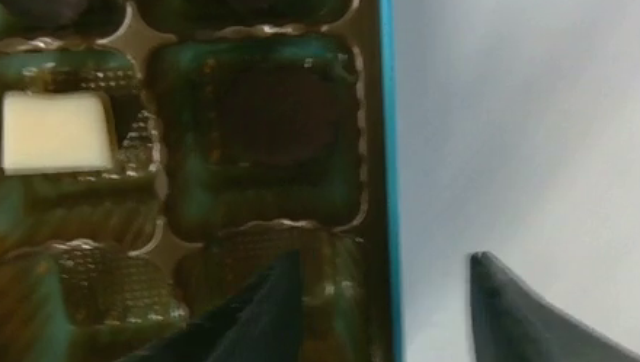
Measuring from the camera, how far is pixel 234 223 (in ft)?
0.500

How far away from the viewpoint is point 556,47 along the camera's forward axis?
0.183m

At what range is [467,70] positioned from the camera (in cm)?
18.3

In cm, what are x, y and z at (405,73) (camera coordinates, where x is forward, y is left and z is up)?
(18.1, -2.5, 3.1)

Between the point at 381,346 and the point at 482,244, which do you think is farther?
the point at 482,244

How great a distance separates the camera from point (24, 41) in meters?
0.142

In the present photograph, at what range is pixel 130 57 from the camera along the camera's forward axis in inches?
5.71

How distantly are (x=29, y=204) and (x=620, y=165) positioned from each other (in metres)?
0.172

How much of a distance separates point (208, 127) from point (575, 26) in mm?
113

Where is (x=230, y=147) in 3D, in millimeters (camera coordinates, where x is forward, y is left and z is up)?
(150, 20, 8)

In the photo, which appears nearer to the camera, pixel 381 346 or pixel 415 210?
pixel 381 346

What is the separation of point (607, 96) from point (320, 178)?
10.1 centimetres

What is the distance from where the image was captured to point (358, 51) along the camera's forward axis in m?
0.148

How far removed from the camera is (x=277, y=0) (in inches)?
5.68

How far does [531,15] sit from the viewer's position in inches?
7.10

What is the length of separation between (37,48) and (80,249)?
0.051 metres

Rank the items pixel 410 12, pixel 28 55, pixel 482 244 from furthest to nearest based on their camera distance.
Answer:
pixel 482 244
pixel 410 12
pixel 28 55

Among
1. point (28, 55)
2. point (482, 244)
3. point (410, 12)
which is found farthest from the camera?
point (482, 244)

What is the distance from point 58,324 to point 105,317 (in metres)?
0.012

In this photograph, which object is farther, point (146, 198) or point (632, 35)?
point (632, 35)

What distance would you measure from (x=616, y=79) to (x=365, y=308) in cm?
10.9

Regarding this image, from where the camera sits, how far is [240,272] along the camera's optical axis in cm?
15.4

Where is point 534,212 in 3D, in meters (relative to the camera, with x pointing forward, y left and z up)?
(0.197, -0.070, -0.010)
